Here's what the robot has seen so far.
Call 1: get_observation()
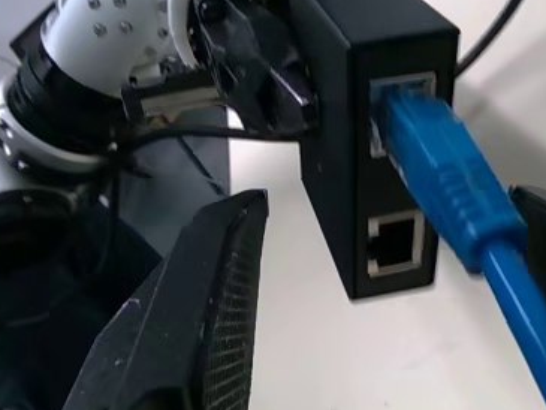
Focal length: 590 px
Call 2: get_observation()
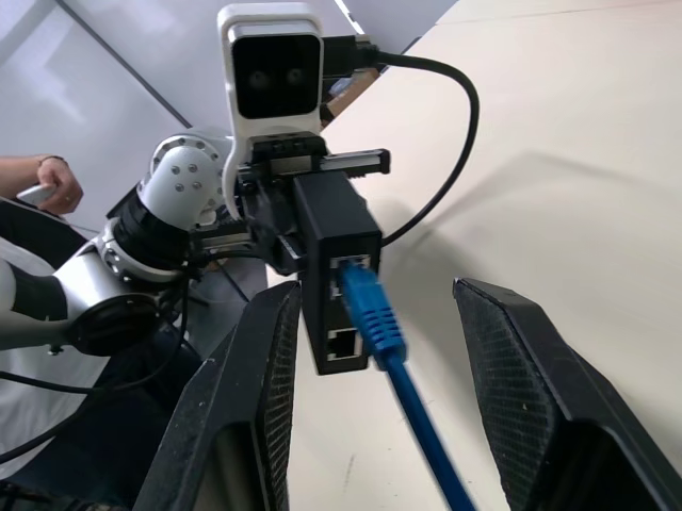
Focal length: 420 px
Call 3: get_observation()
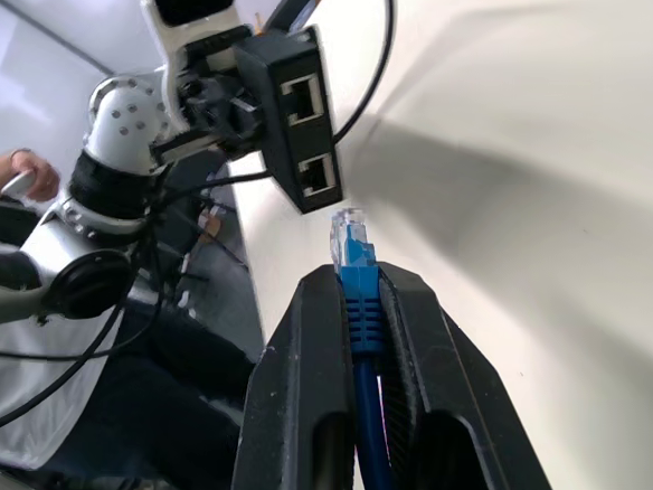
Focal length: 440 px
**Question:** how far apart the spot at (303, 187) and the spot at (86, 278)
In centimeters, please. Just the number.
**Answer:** 21.2

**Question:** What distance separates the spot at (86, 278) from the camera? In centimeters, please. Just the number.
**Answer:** 30.0

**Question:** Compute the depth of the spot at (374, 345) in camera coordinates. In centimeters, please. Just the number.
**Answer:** 7.8

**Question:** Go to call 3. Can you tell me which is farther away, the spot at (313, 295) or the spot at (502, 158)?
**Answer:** spot at (502, 158)

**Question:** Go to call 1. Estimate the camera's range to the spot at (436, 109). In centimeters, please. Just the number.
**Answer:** 9.9

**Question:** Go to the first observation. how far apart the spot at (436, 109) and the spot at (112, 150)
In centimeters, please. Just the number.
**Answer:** 24.1

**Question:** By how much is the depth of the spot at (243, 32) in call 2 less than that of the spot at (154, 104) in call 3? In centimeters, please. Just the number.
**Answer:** 12.7

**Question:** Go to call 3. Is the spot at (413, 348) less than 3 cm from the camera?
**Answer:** no

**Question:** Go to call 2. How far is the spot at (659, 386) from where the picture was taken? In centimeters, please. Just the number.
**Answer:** 16.6

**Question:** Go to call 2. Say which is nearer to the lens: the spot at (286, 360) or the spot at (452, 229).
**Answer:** spot at (286, 360)

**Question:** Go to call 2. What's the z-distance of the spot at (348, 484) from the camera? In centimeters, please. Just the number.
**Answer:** 22.4

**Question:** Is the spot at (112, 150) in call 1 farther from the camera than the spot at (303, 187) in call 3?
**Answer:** yes

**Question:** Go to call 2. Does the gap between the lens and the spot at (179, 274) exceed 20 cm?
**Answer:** yes

